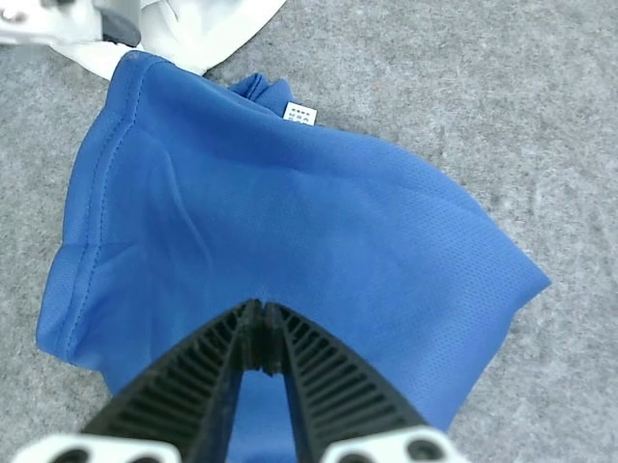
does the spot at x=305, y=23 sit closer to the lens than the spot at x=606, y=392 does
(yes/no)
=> No.
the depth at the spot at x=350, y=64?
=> Approximately 23.2 cm.
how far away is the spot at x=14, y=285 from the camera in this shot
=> Approximately 21.4 cm.
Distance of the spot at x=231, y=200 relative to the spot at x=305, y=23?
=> Approximately 12.0 cm.
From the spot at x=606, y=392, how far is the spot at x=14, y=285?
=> Approximately 27.1 cm.
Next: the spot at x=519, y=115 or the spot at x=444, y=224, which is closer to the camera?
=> The spot at x=444, y=224.
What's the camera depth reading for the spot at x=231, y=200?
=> Approximately 18.2 cm.
